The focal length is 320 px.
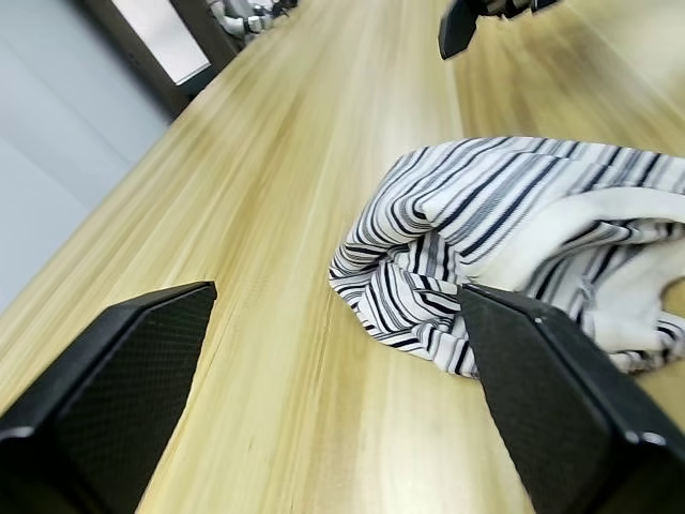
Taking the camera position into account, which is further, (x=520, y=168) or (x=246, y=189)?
(x=246, y=189)

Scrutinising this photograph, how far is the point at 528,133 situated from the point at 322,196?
20.6cm

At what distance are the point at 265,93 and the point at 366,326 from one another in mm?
773

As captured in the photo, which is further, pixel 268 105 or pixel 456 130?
pixel 268 105

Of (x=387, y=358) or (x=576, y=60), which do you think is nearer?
(x=387, y=358)

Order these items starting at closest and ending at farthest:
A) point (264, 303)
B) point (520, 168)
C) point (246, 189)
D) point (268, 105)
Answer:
point (520, 168) → point (264, 303) → point (246, 189) → point (268, 105)

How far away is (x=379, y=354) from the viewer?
210mm

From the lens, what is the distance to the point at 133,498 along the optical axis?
6.2 cm

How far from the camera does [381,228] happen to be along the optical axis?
0.191m

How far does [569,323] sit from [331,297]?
0.209m

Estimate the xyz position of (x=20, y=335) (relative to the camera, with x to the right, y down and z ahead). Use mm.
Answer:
(-528, 97, 522)

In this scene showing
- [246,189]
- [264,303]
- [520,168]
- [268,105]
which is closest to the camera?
[520,168]

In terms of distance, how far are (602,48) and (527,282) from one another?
0.310 meters

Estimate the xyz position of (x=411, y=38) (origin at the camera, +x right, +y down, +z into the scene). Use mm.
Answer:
(114, -407, 556)

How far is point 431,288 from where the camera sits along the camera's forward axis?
0.622 ft

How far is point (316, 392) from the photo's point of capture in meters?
0.214

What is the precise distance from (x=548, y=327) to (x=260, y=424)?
0.205m

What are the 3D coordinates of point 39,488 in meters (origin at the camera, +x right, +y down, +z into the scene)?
(-0.043, 0.030, 0.044)

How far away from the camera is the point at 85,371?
0.053 metres

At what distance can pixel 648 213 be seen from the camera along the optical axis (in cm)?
14.6

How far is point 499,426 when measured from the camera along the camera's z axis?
78 mm

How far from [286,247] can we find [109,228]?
21.53 inches

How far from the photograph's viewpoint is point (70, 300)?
518 millimetres
